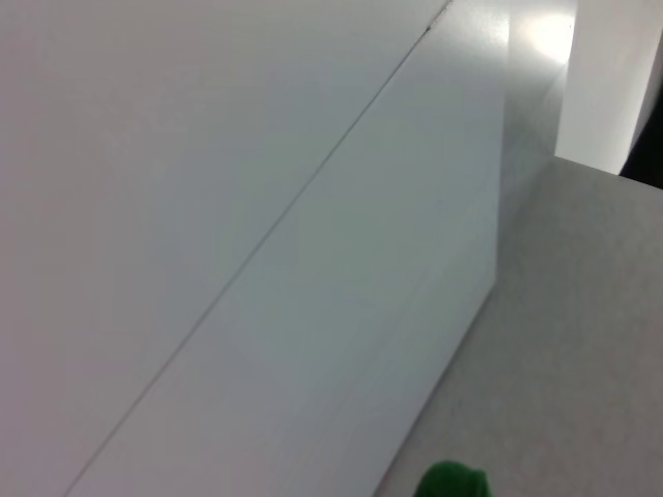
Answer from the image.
Which of these two is further from the camera: pixel 115,137, pixel 235,241? Pixel 235,241.
What's nearer the camera in this picture, pixel 540,28 or pixel 157,444? Pixel 157,444.
Could you estimate how far pixel 198,79 is from the camera? No need to be exact. 39 cm.
Tell me how far into the scene pixel 423,57 sits, measured from the camera. No need to be exact. 65 cm.
What depth would a depth sensor at the camera report for pixel 484,319? No need to be exact. 131 cm.
Based on this photo, what's the distance between pixel 157,444 and pixel 484,319? No need to be exact. 94 cm.
